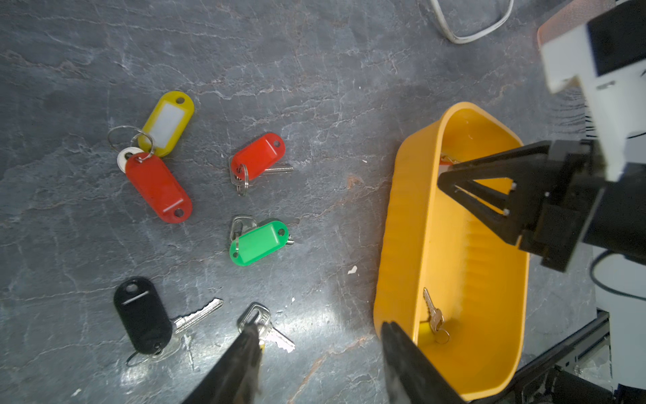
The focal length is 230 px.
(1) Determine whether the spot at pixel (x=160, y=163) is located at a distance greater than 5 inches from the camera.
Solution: Yes
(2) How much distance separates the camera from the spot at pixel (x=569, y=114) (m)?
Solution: 0.469 meters
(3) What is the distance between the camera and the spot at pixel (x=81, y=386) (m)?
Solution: 0.137 meters
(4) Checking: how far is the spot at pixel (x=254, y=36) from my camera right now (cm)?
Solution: 19.0 centimeters
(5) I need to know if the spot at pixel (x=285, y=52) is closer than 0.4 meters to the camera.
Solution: Yes
